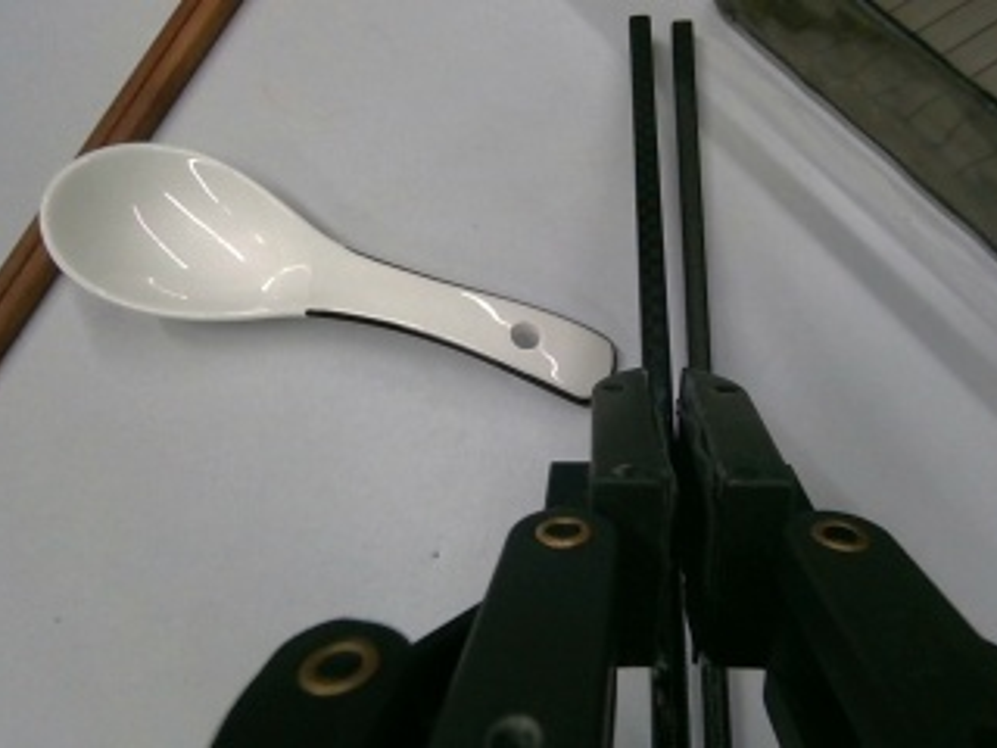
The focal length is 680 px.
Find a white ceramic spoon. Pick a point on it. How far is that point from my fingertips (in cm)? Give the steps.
Where the fingertips would meet: pixel (647, 426), depth: about 11.2 cm
White ceramic spoon: pixel (278, 272), depth: about 15.3 cm
Forward = object depth - fingertip depth = 15.3 - 11.2 = 4.1 cm
Right of the fingertips: about -8.0 cm
Down from the fingertips: about -3.2 cm
Straight-line distance = sqrt(forward^2 + right^2 + down^2) = sqrt(4.1^2 + (-8.0)^2 + (-3.2)^2) = 9.5 cm
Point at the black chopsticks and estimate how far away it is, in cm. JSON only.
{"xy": [649, 191], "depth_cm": 16.7}
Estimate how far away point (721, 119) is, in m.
0.18
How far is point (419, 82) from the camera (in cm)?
19.1
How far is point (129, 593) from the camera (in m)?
0.14
